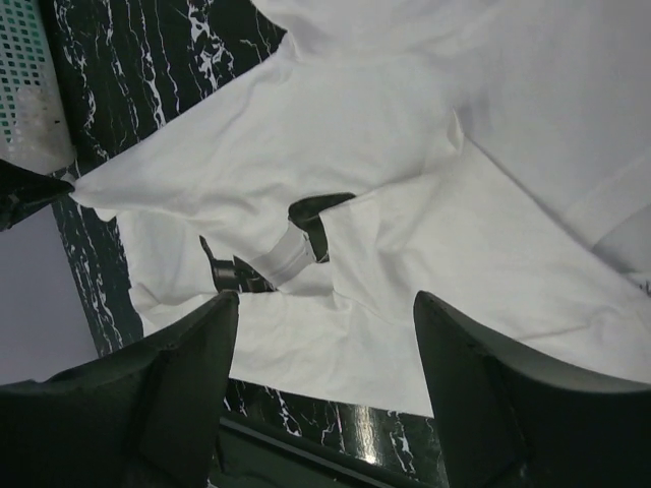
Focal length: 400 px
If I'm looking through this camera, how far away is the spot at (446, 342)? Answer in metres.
0.108 metres.
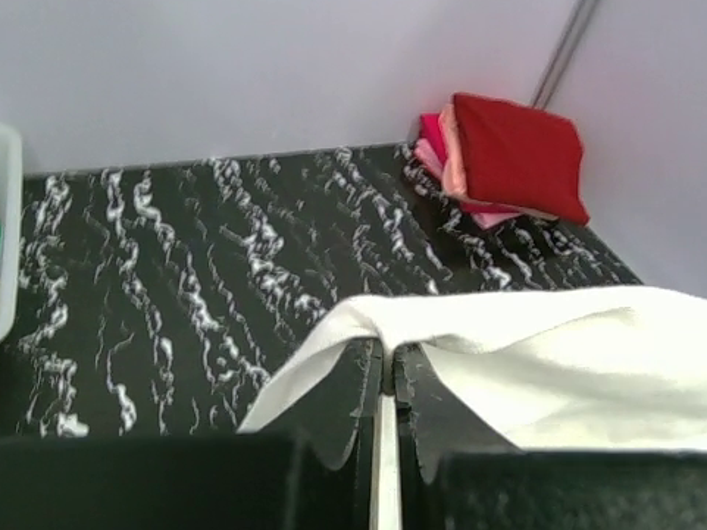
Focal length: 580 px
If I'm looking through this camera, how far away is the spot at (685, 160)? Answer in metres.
0.897 metres.
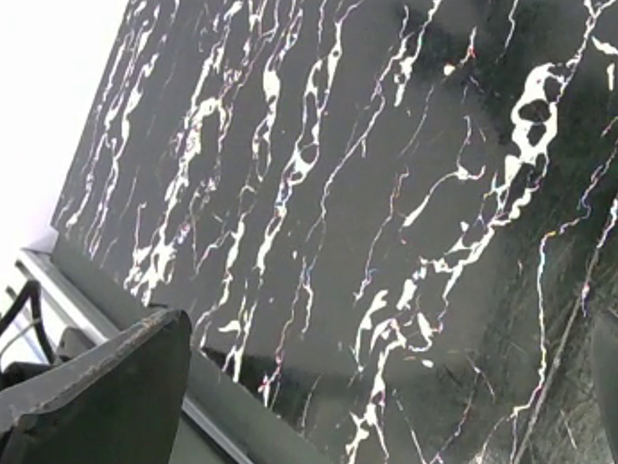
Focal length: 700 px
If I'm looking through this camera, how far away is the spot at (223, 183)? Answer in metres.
0.479 metres.
